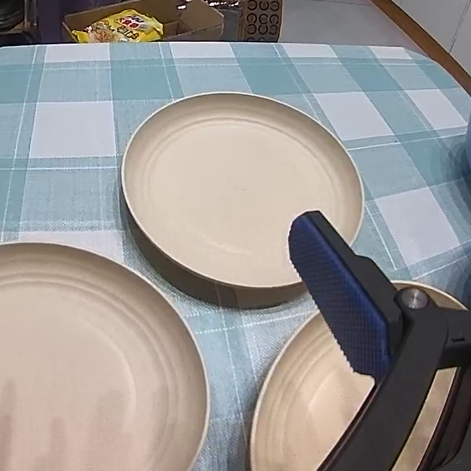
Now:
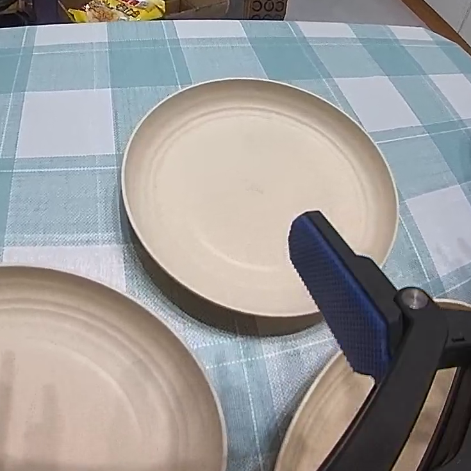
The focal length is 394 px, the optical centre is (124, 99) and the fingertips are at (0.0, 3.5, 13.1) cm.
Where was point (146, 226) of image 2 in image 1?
[142, 214]
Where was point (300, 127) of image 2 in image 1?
[280, 135]
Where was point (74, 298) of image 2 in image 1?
[79, 272]
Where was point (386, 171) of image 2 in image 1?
[355, 174]
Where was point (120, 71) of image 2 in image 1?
[120, 86]
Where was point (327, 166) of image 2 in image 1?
[303, 169]
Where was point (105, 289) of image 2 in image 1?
[107, 262]
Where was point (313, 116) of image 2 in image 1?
[291, 126]
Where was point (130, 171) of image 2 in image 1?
[128, 169]
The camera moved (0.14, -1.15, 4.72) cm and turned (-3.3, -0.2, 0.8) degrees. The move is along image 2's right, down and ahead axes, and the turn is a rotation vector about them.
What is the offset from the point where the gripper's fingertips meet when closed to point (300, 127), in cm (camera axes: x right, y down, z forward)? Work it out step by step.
In image 1: (280, 135)
Lens distortion: too large to triangulate
Depth ≈ 29.9 cm
Right of the camera ≈ 14.4 cm
Down from the camera ≈ 2.3 cm
From the fingertips = (right, down, depth) − fingertips = (14.4, 2.3, 29.9) − (0.0, 3.5, 13.1) = (14.4, -1.2, 16.8) cm
Between the fingers? no
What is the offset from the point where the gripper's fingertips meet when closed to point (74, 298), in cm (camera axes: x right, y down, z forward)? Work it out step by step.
In image 1: (79, 272)
Lens distortion: too large to triangulate
Depth ≈ 19.6 cm
Right of the camera ≈ -2.8 cm
Down from the camera ≈ 11.0 cm
From the fingertips = (right, down, depth) − fingertips = (-2.8, 11.0, 19.6) − (0.0, 3.5, 13.1) = (-2.8, 7.5, 6.5) cm
Between the fingers? no
